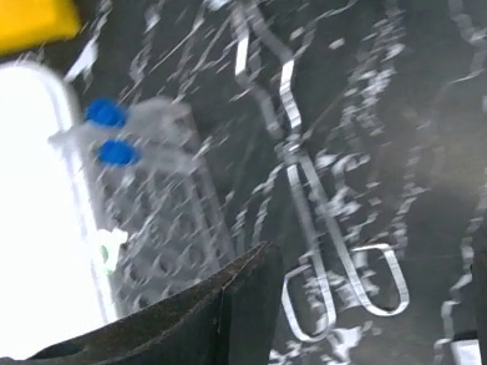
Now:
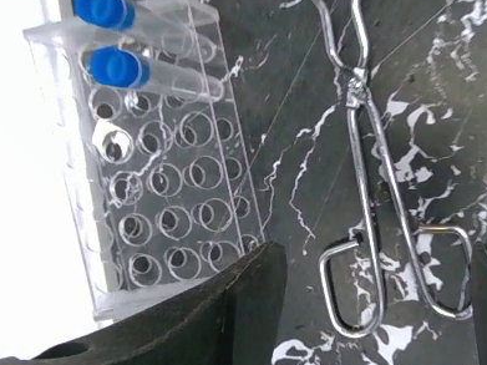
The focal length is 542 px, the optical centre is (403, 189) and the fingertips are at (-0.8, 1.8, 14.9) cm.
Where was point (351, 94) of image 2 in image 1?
[290, 155]
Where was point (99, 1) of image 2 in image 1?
[104, 109]
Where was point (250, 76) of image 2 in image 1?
[216, 151]
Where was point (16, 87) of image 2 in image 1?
[42, 179]
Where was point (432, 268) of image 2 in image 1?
[370, 278]
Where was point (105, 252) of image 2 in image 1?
[115, 295]
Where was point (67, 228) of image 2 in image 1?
[86, 281]
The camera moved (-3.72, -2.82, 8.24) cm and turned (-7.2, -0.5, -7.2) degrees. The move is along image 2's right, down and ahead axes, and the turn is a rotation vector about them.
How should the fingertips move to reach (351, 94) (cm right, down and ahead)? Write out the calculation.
In image 1: (290, 155)
Lens distortion: small
Corrected for the turn = (290, 155) rotated by (7.2, 0.5, 7.2) degrees = (303, 72)
Parallax in x = 303 - 351 = -48 px
Pixels from centre = 303 - 403 = -100 px
Depth = (focal length × move right - pixels from centre × move ahead) / parallax = (542 × (-3.72) - (-100) × 8.24) / (-48) = (-2016.24 - (-824)) / (-48) = -1192.24 / (-48) = 24.8 cm
Right of the camera = (x - centre x) × depth / focal length = (351 - 403) × 24.8 / 542 = -2.4 cm
Down from the camera = (y - centre y) × depth / focal length = (94 - 189) × 24.8 / 542 = -4.3 cm
From the fingertips = (right, down, depth) - fingertips = (-2.4, -4.3, 24.8) - (-0.8, 1.8, 14.9) = (-1.6, -6.1, 9.9) cm
Between the fingers? no
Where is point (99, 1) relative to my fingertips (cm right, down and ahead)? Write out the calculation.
In image 1: (104, 109)
Lens distortion: small
Corrected for the turn = (104, 109) rotated by (7.2, 0.5, 7.2) degrees = (118, 0)
Parallax in x = 118 - 99 = 19 px
Pixels from centre = 118 - 403 = -285 px
Depth = (focal length × move right - pixels from centre × move ahead) / parallax = (542 × (-3.72) - (-285) × 8.24) / 19 = (-2016.24 - (-2348.4)) / 19 = 332.16 / 19 = 17.5 cm
Right of the camera ≈ -10.0 cm
Down from the camera ≈ -6.1 cm
From the fingertips = (right, down, depth) - fingertips = (-10.0, -6.1, 17.5) - (-0.8, 1.8, 14.9) = (-9.2, -7.9, 2.6) cm
Between the fingers? no
